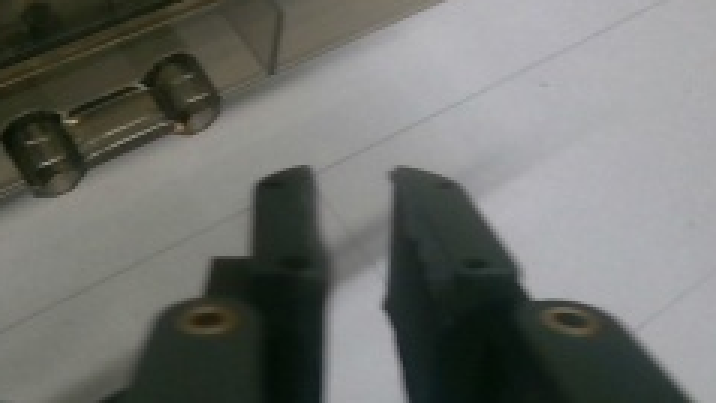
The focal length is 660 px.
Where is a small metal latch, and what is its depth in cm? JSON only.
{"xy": [58, 142], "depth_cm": 10.2}
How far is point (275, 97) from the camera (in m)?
0.212
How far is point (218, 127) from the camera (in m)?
0.205
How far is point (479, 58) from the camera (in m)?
0.228
